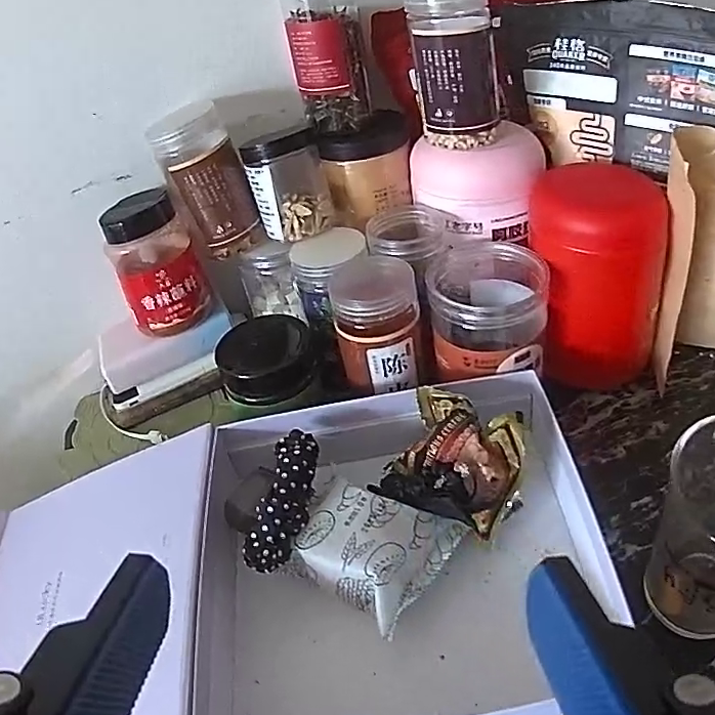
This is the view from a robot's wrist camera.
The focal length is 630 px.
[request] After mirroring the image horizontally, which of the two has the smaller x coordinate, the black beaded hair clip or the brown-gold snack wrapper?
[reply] the brown-gold snack wrapper
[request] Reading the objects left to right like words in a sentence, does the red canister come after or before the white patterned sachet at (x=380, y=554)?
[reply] after
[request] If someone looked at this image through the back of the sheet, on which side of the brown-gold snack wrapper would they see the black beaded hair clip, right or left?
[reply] right
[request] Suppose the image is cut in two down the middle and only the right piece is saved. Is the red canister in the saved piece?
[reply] yes
